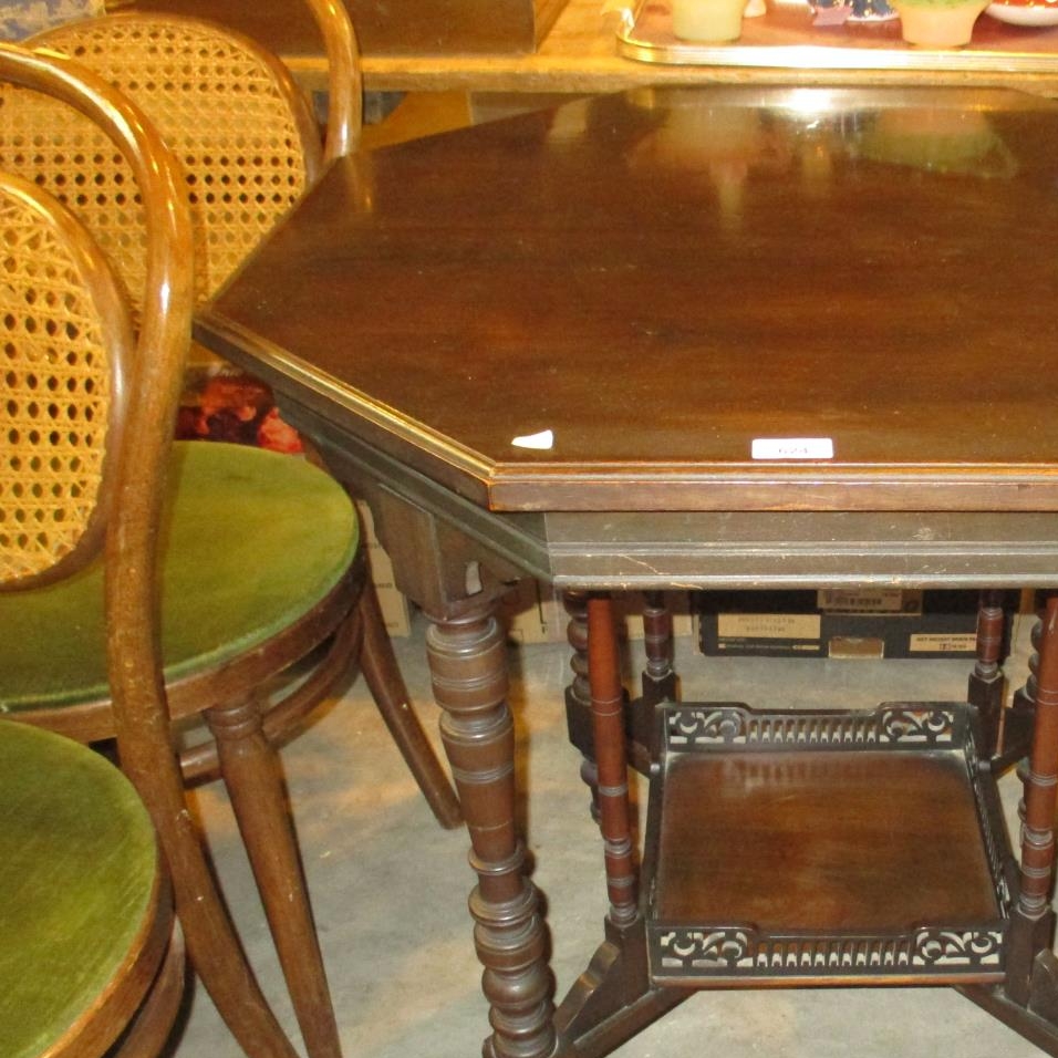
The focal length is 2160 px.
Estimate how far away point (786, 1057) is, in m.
1.899
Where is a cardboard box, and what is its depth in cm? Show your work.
Position in the image: (837, 621)
Opposite edges: (697, 624), (973, 621)
Apparent size = sqrt((973 - 697)^2 + (624 - 621)^2) = 276 px
True size: about 30.4 cm
Distance = focal length * true size / apparent size = 2160 * 30.4 / 276 = 237.9 cm
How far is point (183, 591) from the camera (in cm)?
168.2
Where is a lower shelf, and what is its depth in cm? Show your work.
Position in the image: (823, 847)
Opposite edges: (647, 837), (1009, 860)
Apparent size = sqrt((1009 - 647)^2 + (860 - 837)^2) = 363 px
True size: about 30.5 cm
Distance = focal length * true size / apparent size = 2160 * 30.5 / 363 = 181.5 cm
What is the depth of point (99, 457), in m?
1.443
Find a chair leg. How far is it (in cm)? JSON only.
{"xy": [278, 877], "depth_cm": 176.0}
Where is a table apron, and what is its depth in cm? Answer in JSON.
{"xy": [832, 533], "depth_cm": 133.7}
